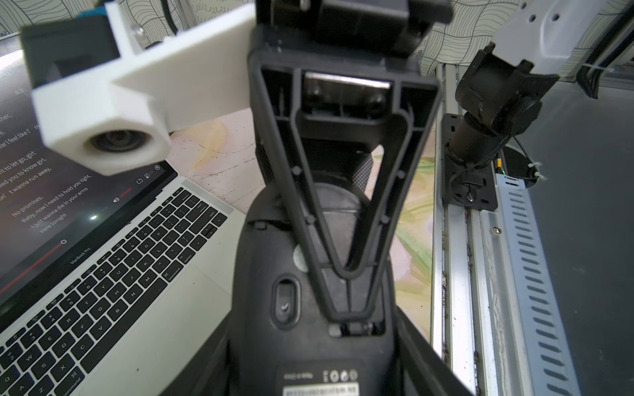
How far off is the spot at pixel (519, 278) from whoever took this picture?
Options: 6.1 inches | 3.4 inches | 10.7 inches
10.7 inches
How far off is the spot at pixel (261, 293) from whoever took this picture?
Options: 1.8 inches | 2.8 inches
2.8 inches
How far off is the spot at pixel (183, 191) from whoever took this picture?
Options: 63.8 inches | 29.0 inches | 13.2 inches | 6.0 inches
13.2 inches
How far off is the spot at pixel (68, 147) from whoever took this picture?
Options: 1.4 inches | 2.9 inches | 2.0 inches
2.9 inches
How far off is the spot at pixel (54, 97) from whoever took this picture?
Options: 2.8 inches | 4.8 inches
2.8 inches
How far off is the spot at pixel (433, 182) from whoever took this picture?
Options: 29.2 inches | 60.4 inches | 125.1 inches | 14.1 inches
14.1 inches
